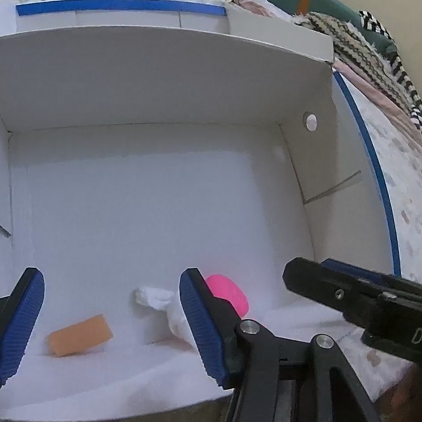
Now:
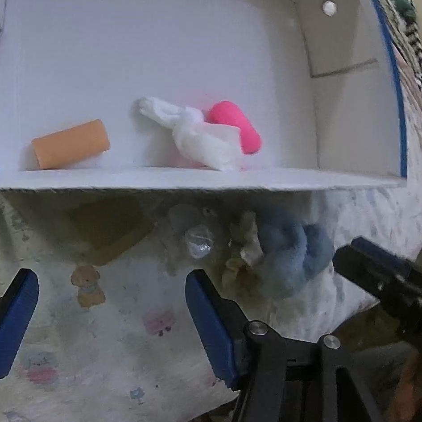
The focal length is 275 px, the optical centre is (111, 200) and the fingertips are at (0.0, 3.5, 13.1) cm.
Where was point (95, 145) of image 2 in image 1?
[100, 336]
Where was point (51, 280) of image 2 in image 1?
out of view
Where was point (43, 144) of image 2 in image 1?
[57, 337]
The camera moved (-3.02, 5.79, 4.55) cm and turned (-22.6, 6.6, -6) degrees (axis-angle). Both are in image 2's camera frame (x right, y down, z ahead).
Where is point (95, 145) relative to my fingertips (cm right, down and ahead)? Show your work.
Same point in image 1: (100, 336)
Lens distortion: too large to triangulate
Estimated depth ≈ 18.0 cm
Right of the camera = (x - centre x) · depth / focal length = (95 - 111) · 18.0 / 275 = -1.0 cm
Down from the camera = (y - centre y) · depth / focal length = (145 - 200) · 18.0 / 275 = -3.6 cm
From the fingertips = (right, down, depth) - fingertips = (-1.0, -3.6, 18.0) - (0.0, 3.5, 13.1) = (-1.0, -7.1, 4.9) cm
Would the fingertips close on that exact spot? no
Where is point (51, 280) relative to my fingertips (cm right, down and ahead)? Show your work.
Same point in image 1: out of view, so can't triangulate
Estimated depth ≈ 16.9 cm
Right of the camera ≈ -3.9 cm
Down from the camera ≈ 5.2 cm
From the fingertips = (right, down, depth) - fingertips = (-3.9, 5.2, 16.9) - (0.0, 3.5, 13.1) = (-3.9, 1.7, 3.8) cm
Would the fingertips close on that exact spot? no
